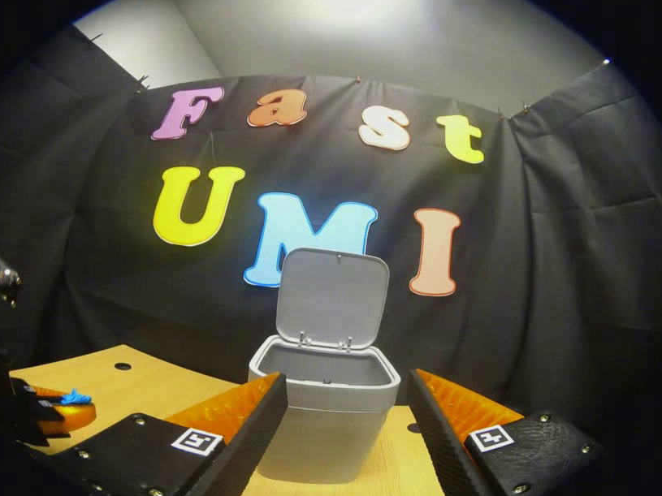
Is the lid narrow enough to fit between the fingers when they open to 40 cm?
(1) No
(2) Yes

2

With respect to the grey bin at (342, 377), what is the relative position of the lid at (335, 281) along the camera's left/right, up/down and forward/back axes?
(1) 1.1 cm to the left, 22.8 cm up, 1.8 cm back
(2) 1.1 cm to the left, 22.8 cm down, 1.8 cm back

1

